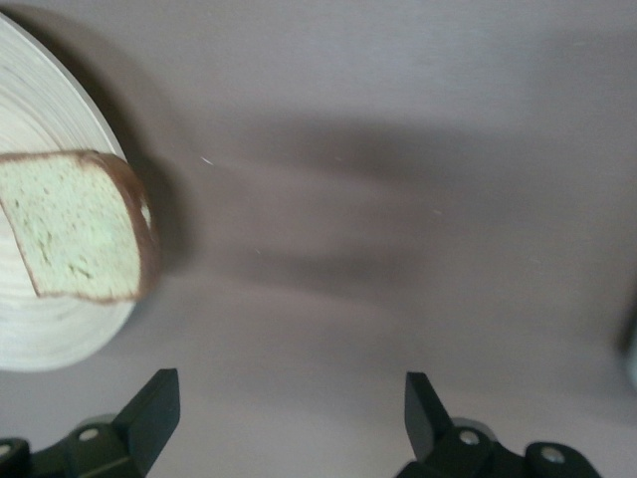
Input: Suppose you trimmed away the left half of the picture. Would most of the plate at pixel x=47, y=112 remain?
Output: no
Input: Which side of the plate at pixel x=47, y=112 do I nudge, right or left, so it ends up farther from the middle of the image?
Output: right
